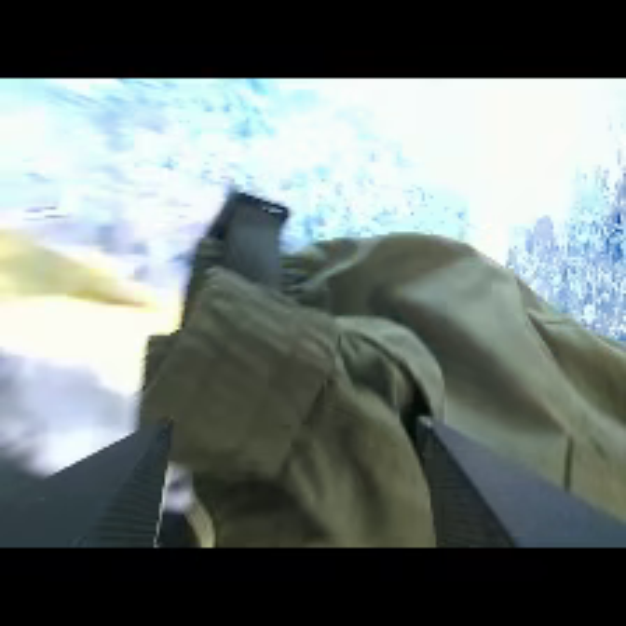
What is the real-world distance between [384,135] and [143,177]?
0.458 ft

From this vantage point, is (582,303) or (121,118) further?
(582,303)

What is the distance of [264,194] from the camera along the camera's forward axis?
340mm

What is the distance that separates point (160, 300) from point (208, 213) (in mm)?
49

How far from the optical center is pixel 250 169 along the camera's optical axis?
0.338 metres

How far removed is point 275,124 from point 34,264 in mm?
139

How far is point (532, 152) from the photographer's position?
1.395 feet

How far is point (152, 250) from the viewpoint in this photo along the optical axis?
314 millimetres

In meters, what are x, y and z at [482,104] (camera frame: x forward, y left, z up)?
(0.406, -0.115, 0.133)

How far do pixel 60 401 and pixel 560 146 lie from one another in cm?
34.4

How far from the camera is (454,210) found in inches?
15.60

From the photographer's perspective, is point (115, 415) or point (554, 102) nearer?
point (115, 415)

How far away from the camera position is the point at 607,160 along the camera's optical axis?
1.496 feet

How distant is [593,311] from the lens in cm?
44.7

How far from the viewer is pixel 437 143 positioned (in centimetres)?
39.1

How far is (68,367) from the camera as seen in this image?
29.7cm

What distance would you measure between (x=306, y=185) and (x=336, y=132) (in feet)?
0.117

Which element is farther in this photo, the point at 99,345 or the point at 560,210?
the point at 560,210

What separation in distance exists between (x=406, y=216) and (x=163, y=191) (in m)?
0.141

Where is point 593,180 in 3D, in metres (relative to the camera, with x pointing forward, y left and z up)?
(0.450, -0.203, 0.096)

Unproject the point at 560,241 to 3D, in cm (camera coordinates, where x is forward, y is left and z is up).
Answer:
(43.5, -17.4, 5.3)
